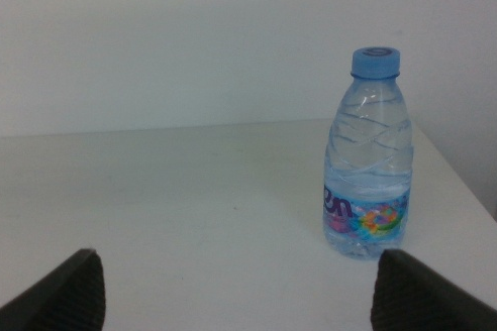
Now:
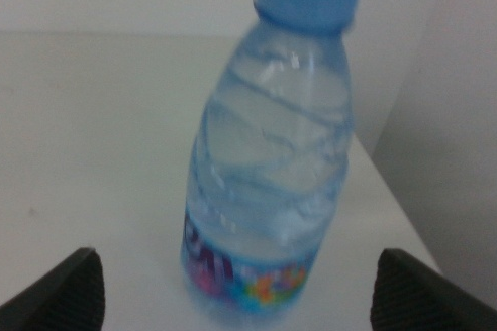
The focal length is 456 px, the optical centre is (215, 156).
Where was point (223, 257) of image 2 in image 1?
[345, 202]
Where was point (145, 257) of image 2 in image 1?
[302, 228]
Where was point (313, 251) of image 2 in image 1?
[402, 201]
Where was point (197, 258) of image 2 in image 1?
[331, 210]
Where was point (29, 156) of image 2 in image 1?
[229, 183]
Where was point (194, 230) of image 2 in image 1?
[328, 192]
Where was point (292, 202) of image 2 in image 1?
[377, 163]
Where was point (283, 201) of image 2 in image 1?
[372, 163]
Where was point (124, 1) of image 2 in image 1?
[279, 93]
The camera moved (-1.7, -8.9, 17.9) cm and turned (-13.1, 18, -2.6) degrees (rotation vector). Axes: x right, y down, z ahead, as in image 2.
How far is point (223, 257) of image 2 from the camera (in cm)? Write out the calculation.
Same point in image 1: (345, 202)
Lens distortion: small
With the camera's turn undone = (345, 202) rotated by (13.1, -18, 2.6) degrees = (198, 99)
Parallax in y = 99 − 257 = -158 px
Pixels from centre = 99 − 156 = -57 px
Depth = (focal length × move down − pixels from centre × move ahead) ÷ parallax = (456 × (-8.9) − (-57) × 17.9) ÷ (-158) = (-4058.4 − (-1020.3)) ÷ (-158) = -3038.1 ÷ (-158) = 19.2 cm
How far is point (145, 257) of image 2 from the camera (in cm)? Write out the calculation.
Same point in image 1: (302, 228)
Lens distortion: small
With the camera's turn undone = (302, 228) rotated by (13.1, -18, 2.6) degrees = (156, 123)
Parallax in y = 123 − 257 = -134 px
Pixels from centre = 123 − 156 = -33 px
Depth = (focal length × move down − pixels from centre × move ahead) ÷ parallax = (456 × (-8.9) − (-33) × 17.9) ÷ (-134) = (-4058.4 − (-590.7)) ÷ (-134) = -3467.7 ÷ (-134) = 25.9 cm
